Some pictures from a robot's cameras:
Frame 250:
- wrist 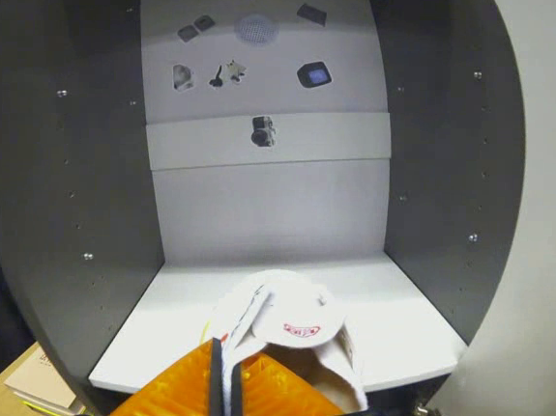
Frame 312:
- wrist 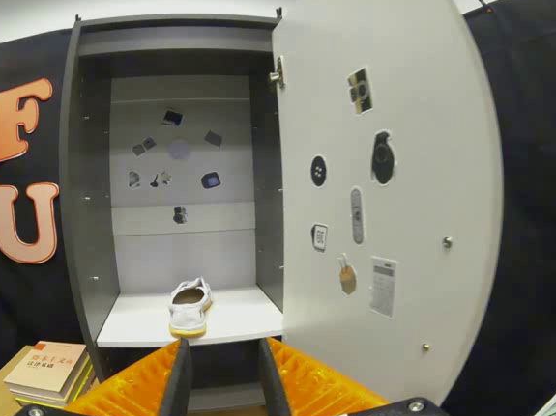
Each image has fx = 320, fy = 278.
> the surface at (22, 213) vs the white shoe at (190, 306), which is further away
It would be the surface at (22, 213).
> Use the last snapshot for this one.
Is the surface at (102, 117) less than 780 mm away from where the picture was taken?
yes
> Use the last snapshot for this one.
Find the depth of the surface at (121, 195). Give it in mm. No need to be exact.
Estimated at 690 mm.
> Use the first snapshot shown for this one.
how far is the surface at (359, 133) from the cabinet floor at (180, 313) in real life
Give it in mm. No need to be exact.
The distance is about 370 mm.
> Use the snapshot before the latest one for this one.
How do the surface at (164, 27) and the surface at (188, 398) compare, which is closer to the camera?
The surface at (188, 398) is closest.
